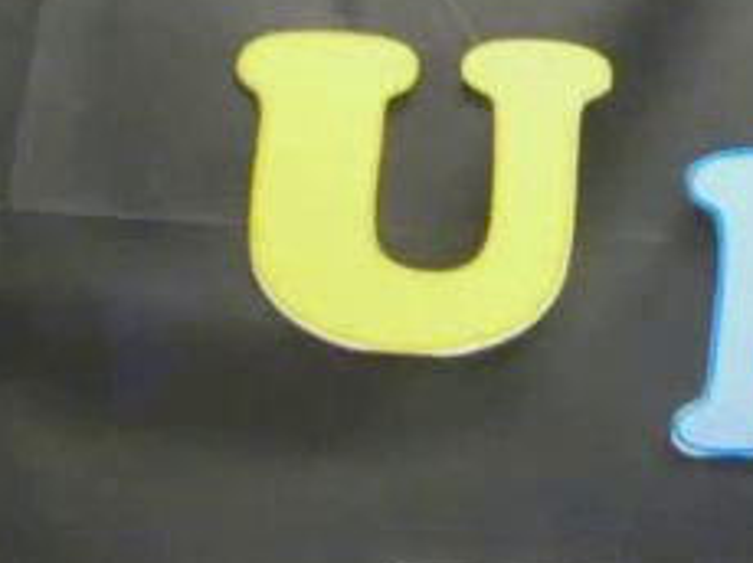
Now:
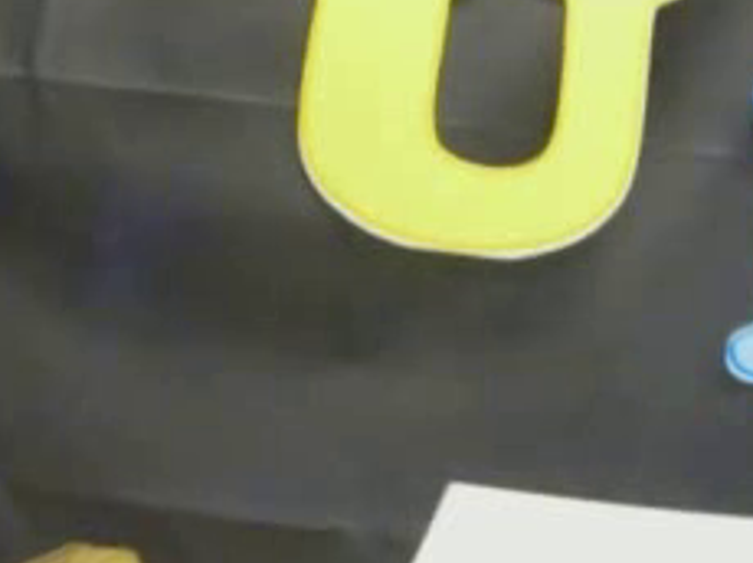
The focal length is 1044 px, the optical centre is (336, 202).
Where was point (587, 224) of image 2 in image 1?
[526, 318]
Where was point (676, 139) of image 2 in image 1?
[612, 228]
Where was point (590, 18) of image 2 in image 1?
[519, 120]
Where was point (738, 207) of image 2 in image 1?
[678, 289]
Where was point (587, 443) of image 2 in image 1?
[542, 519]
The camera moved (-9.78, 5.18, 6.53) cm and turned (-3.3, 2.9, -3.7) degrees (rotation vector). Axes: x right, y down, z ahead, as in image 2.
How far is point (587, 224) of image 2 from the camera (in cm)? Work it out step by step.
Same point in image 1: (526, 318)
Lens distortion: too large to triangulate
Estimated depth ≈ 88.9 cm
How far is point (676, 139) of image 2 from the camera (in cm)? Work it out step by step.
Same point in image 1: (612, 228)
Lens distortion: too large to triangulate
Estimated depth ≈ 89.8 cm
